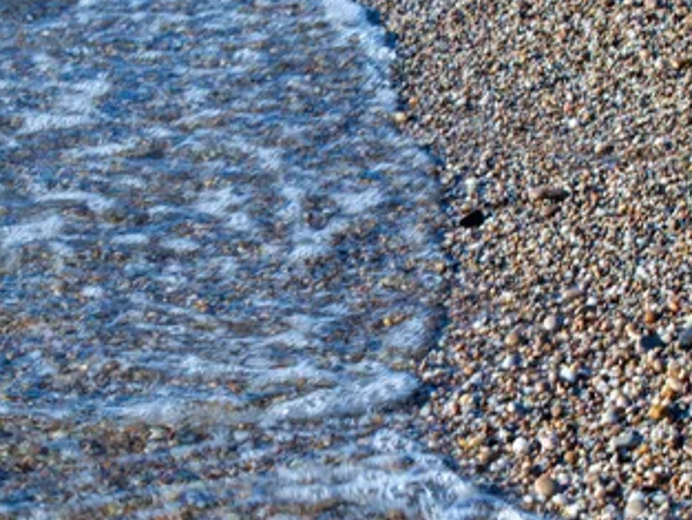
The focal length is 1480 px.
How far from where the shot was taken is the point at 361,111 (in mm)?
5875

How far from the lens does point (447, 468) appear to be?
166 inches

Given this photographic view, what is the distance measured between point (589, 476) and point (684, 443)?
27 cm

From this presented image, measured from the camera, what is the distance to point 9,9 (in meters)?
6.71

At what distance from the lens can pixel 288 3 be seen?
6.61 metres

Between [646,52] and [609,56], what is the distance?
0.14 metres

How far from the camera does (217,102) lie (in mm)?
6013

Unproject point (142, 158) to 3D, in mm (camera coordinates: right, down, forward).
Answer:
(-785, -393, 5698)

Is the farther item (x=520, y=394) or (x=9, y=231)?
(x=9, y=231)

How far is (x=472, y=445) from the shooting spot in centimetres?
428

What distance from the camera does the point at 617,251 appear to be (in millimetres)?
4795

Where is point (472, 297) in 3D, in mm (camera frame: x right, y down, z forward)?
(409, 122, 4839)

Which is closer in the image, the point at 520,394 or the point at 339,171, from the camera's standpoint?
the point at 520,394

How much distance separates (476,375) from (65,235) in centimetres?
166

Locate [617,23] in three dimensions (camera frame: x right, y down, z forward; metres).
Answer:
(1.05, -0.91, 5.79)

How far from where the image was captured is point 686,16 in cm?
566

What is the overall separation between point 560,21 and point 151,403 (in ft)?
8.08

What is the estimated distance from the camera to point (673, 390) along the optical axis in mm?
4238

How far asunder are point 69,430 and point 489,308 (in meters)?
1.39

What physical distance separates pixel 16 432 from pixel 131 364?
0.46 m
